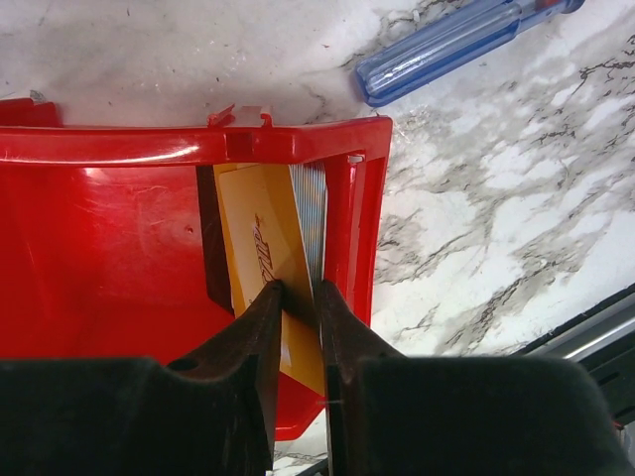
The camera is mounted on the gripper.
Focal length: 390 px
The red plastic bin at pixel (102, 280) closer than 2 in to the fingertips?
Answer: Nope
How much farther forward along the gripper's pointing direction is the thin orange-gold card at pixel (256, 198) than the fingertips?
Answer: About 0.9 in, forward only.
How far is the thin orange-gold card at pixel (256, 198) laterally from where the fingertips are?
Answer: Something like 0.7 in to the left.
